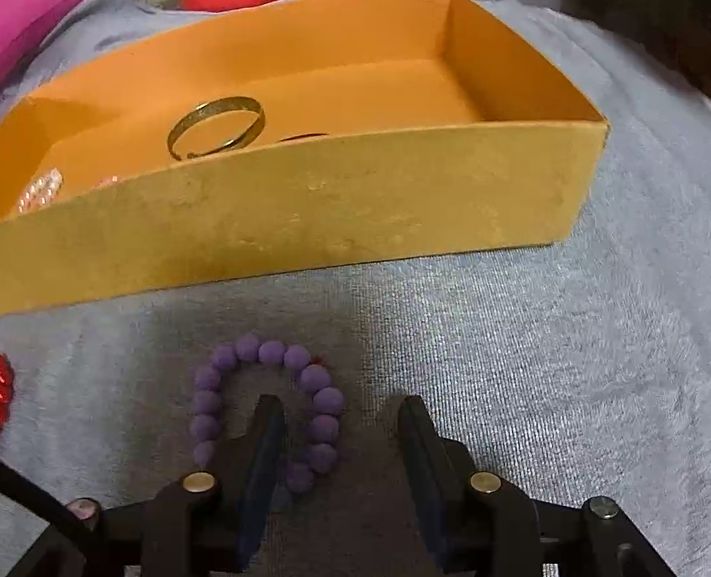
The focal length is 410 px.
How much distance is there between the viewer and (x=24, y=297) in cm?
15.5

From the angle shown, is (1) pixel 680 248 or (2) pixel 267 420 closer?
(2) pixel 267 420

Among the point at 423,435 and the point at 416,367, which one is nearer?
the point at 423,435

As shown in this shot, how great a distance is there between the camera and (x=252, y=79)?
272 mm

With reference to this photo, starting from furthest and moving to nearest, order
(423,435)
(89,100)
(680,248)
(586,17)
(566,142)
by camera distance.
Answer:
(586,17)
(89,100)
(680,248)
(566,142)
(423,435)

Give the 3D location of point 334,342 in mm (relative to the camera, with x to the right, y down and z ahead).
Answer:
(-7, 19, 142)

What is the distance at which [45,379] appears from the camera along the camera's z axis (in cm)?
14.1

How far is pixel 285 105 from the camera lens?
0.241 m

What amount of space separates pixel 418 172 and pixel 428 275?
47 mm

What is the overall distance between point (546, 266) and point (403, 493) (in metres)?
0.106

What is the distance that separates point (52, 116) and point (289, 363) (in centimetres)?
32.8

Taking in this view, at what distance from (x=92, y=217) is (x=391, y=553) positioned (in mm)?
151

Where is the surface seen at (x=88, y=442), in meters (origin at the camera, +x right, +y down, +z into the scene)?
(-0.103, 0.060, 0.123)

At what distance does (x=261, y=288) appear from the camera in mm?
158

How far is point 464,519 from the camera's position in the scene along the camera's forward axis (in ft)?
0.204

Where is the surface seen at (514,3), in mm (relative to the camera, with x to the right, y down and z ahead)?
(223, -393, 422)

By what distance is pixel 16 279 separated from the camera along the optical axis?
5.66 inches

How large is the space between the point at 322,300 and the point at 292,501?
0.074 metres

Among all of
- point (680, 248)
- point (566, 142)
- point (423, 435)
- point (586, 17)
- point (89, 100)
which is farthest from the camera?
point (586, 17)

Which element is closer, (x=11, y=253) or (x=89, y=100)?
(x=11, y=253)

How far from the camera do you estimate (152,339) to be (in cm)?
14.8

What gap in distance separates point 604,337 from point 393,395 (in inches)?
3.37

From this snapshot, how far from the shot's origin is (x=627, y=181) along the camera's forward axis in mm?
183
